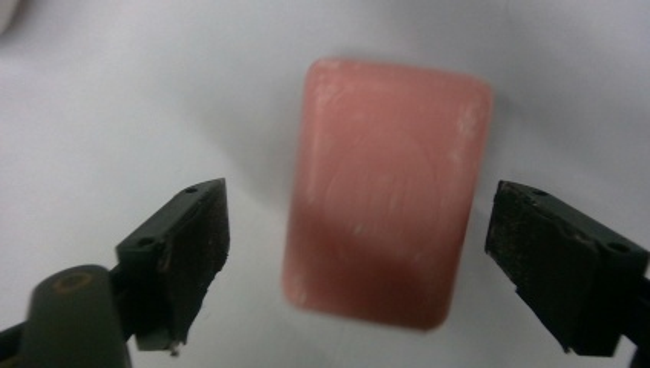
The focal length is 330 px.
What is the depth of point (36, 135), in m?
0.13
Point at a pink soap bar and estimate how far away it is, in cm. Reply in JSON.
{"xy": [396, 118], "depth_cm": 9.0}
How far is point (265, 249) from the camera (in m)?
0.13
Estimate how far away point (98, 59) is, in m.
0.12
